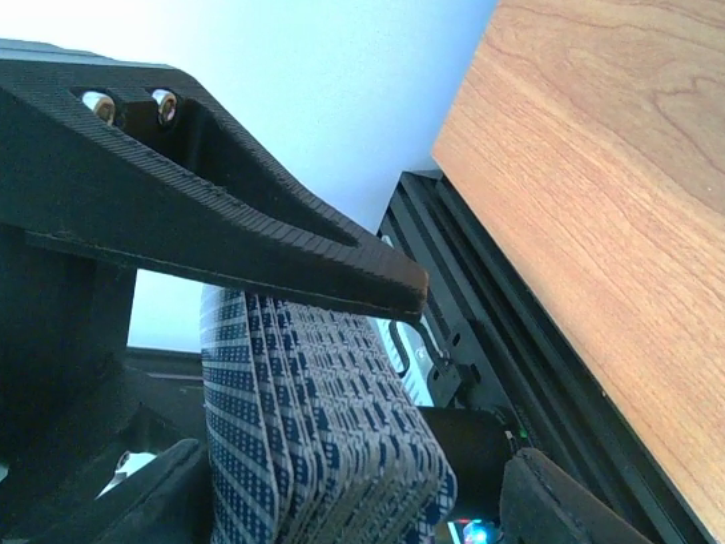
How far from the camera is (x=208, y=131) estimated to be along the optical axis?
10.9 cm

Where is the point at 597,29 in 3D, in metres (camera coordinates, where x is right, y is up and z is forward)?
(0.130, 0.133, 0.290)

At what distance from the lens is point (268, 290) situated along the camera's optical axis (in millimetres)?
84

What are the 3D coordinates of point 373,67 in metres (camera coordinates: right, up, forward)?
(0.009, 0.179, 0.460)

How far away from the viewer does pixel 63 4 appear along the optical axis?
389 mm

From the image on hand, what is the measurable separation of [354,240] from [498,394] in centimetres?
24.4

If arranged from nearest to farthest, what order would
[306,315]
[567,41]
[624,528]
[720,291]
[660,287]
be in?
[624,528] → [306,315] → [720,291] → [660,287] → [567,41]

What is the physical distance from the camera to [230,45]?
0.428m

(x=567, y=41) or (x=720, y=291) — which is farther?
(x=567, y=41)

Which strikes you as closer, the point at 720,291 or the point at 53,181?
the point at 53,181

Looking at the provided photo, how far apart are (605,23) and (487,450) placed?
24.0cm

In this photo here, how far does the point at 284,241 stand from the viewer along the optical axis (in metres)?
0.082

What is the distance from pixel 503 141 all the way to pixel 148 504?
0.337m

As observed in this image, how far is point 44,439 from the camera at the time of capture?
113 mm

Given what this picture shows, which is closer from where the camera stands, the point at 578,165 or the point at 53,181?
the point at 53,181

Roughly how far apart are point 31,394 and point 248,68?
389 millimetres

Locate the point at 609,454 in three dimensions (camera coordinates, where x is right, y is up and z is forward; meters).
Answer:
(0.120, -0.088, 0.248)

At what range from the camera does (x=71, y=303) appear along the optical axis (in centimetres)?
10.8

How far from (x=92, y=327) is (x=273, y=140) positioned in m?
0.387

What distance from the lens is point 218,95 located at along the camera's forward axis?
0.450 meters

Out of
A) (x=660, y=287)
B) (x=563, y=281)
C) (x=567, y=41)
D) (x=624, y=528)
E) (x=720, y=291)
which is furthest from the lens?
(x=567, y=41)

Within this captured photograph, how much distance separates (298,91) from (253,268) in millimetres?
412

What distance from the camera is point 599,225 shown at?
0.266 metres
